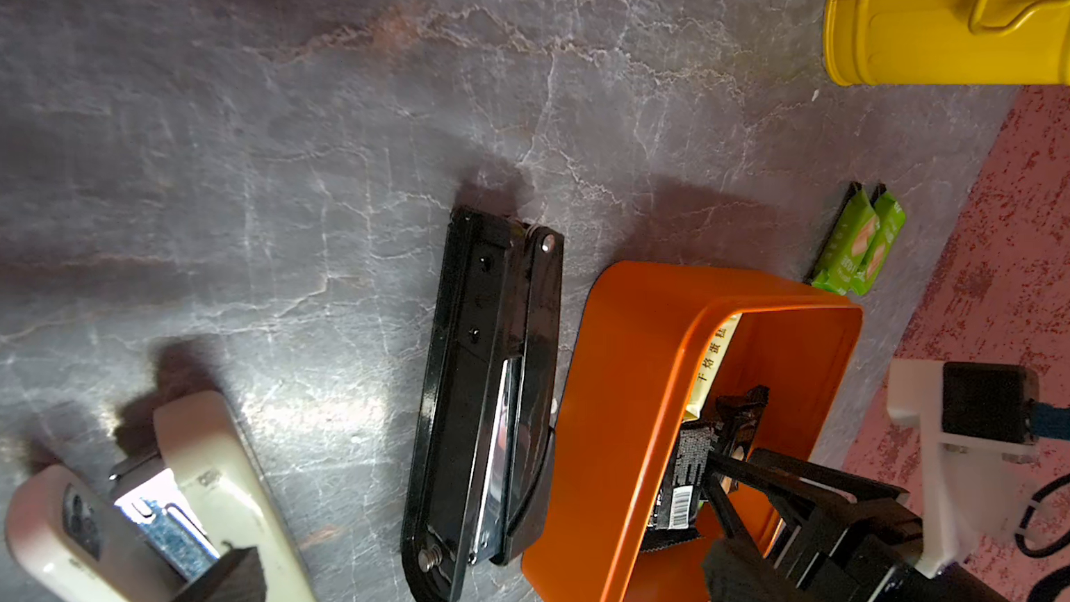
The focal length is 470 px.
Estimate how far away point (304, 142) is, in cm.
13.4
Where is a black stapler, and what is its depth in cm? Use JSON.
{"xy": [489, 395], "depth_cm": 17.0}
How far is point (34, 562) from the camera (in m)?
0.103
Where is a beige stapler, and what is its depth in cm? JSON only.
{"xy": [170, 539], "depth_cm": 12.6}
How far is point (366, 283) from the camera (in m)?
0.158
